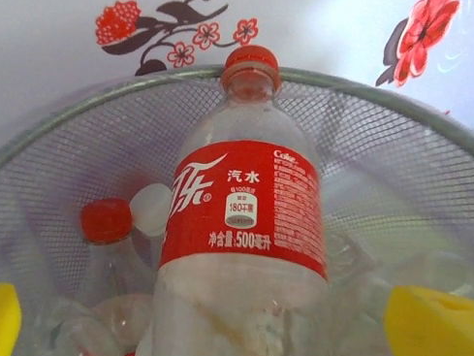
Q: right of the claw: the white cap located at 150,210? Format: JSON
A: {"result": false}
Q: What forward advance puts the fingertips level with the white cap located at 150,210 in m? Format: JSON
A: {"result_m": 0.13}
